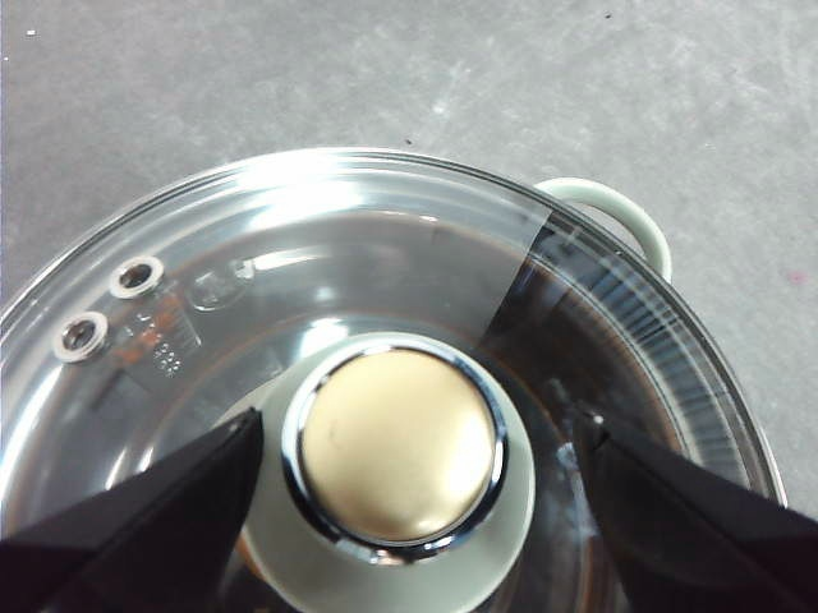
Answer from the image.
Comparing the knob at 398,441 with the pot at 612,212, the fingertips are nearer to the knob.
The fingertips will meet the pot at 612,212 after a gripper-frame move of 8.2 cm to the right, 2.4 cm up and 12.7 cm forward.
